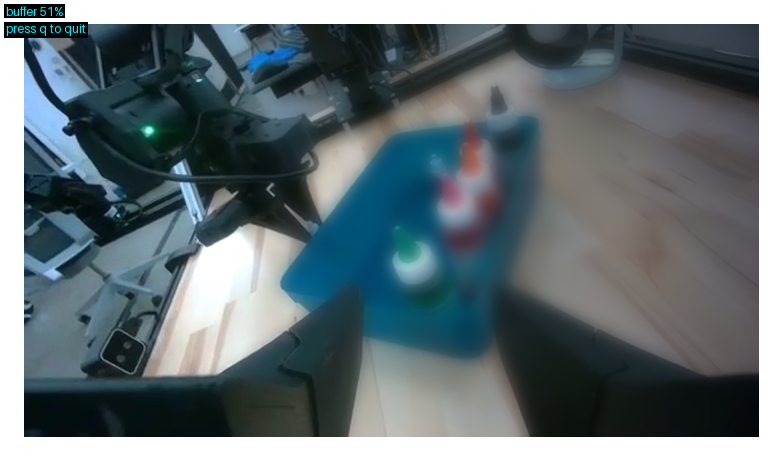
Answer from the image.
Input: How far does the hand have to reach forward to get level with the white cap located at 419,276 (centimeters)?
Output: 12.4 cm.
